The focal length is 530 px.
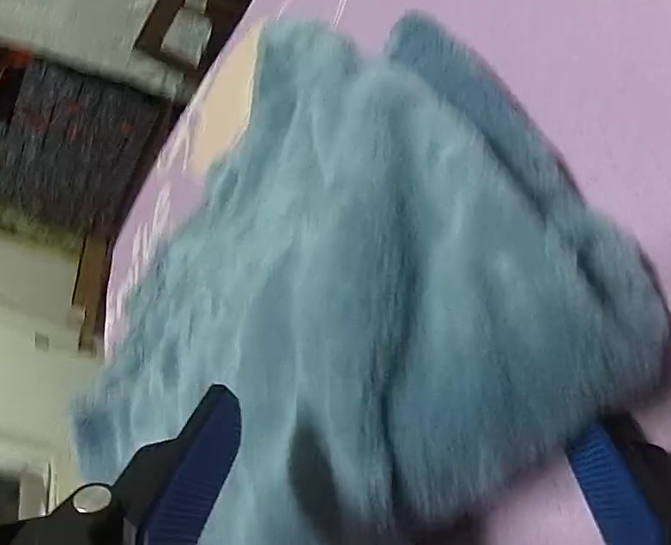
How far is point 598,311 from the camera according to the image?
8.8 centimetres

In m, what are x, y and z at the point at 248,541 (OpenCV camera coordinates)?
(-0.027, 0.078, 0.140)

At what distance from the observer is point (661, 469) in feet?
0.237

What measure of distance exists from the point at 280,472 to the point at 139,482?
0.180 ft

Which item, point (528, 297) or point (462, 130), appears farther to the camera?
point (462, 130)

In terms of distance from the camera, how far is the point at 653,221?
10.5cm

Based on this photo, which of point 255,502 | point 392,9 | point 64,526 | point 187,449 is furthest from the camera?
point 392,9

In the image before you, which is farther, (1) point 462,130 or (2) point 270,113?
(2) point 270,113

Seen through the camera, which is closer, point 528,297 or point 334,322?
point 528,297

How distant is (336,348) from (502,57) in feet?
0.392

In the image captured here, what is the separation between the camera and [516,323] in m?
0.093

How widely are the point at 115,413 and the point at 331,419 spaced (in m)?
0.258

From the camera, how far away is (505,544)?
0.113 m

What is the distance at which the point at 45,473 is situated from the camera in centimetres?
115.7

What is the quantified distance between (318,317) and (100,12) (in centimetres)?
105.6

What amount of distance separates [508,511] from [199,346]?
0.142m

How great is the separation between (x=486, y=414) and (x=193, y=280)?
0.602 ft

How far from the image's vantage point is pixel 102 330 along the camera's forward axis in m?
1.415

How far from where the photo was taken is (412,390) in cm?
10.5

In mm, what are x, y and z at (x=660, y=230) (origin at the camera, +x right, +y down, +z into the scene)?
(73, -9, 103)

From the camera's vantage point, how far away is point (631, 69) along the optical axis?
119mm

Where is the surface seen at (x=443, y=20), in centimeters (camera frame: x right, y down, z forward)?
(4.4, -10.9, 20.6)

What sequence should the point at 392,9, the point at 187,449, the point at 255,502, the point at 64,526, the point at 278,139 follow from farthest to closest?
the point at 392,9 > the point at 278,139 > the point at 255,502 > the point at 187,449 > the point at 64,526
